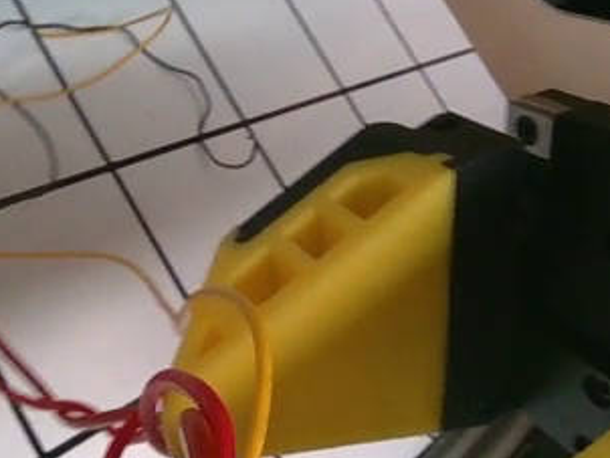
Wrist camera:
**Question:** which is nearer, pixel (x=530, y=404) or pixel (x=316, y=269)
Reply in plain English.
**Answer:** From the camera's viewpoint, the closer of pixel (x=530, y=404) and pixel (x=316, y=269) is pixel (x=316, y=269).

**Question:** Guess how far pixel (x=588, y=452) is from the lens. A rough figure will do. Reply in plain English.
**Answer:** Pixel (x=588, y=452) has a depth from the camera of 9 cm.

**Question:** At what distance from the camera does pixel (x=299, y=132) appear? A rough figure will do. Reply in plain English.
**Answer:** The distance between the lens and pixel (x=299, y=132) is 47 cm.

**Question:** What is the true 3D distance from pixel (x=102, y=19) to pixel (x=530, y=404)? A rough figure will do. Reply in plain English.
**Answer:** The straight-line distance between pixel (x=102, y=19) and pixel (x=530, y=404) is 32 cm.

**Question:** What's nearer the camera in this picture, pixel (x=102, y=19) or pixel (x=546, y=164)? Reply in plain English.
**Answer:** Measured from the camera, the closer of pixel (x=102, y=19) and pixel (x=546, y=164) is pixel (x=546, y=164).

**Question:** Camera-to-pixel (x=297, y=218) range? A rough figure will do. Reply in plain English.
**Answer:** The distance between the lens and pixel (x=297, y=218) is 14 cm.

